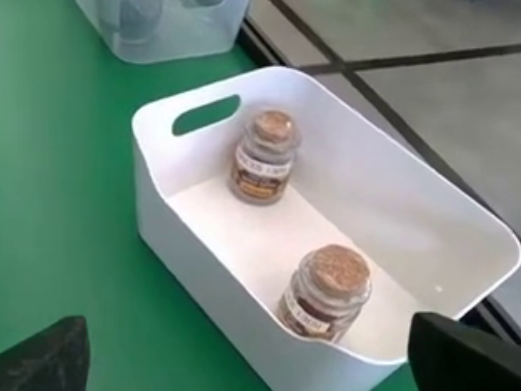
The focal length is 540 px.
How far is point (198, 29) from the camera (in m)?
0.483
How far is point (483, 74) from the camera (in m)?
2.440
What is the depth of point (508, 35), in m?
2.744
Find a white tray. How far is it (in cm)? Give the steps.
Position in the image: (418, 205)
Edge pixels: (197, 301), (390, 137)
Apparent span = sqrt((390 - 197)**2 + (301 - 137)**2) = 253 px
True span ~ 15.3 cm
Distance from the camera = focal length * true span / apparent span = 540 * 15.3 / 253 = 32.7 cm
